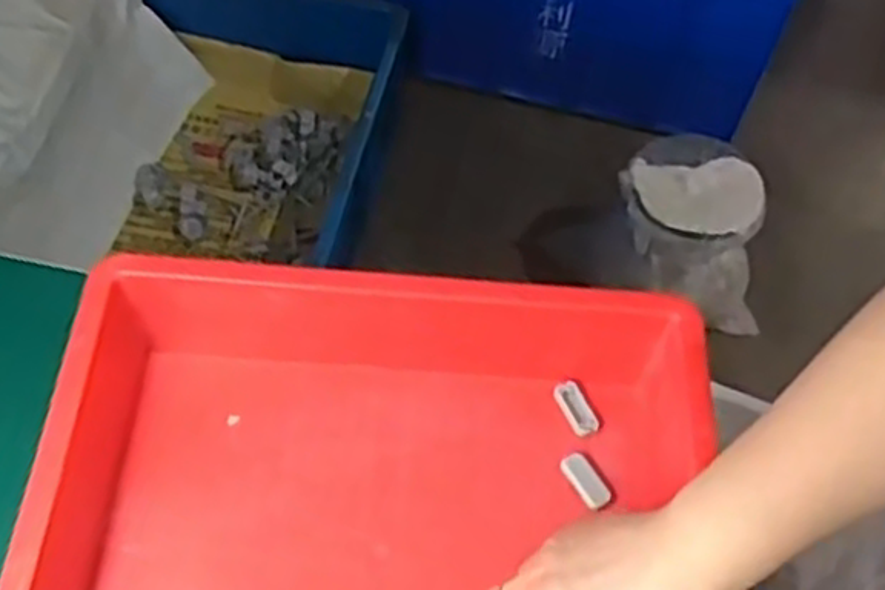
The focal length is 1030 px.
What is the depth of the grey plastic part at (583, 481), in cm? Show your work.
Endpoints: (568, 455), (605, 507)
Actual size ≈ 3.7 cm
Size in pixels = √((605 − 568)² + (507 − 455)²) = 64 px
Depth = focal length × actual size ÷ size in pixels = 1030 × 3.7 ÷ 64 = 59.5 cm
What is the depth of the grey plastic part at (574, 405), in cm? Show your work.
Endpoints: (561, 382), (591, 435)
Actual size ≈ 3.7 cm
Size in pixels = √((591 − 561)² + (435 − 382)²) = 61 px
Depth = focal length × actual size ÷ size in pixels = 1030 × 3.7 ÷ 61 = 62.5 cm
